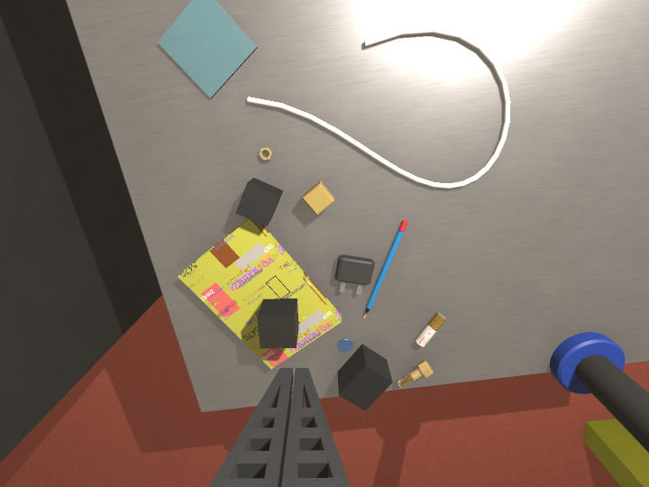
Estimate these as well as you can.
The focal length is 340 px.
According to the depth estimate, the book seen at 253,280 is forty-three centimetres from the camera.
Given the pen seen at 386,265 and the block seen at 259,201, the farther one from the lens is the pen.
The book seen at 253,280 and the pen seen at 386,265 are seventeen centimetres apart.
